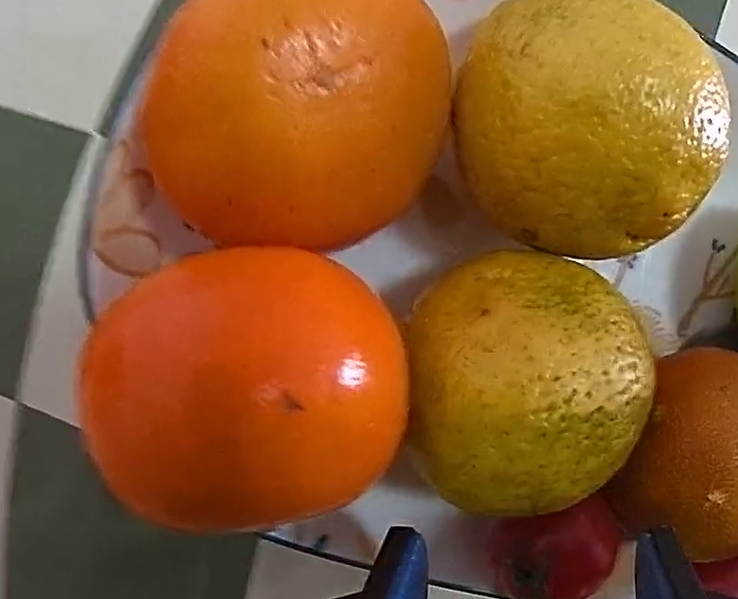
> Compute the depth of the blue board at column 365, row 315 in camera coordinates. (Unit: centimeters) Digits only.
no blue board visible
> Where in the image do you see a brown-orange round fruit, and how far from the camera (in centimeters)?
column 714, row 454, 11.8 cm
> Give the pixel coordinates of any yellow-green citrus.
column 527, row 384
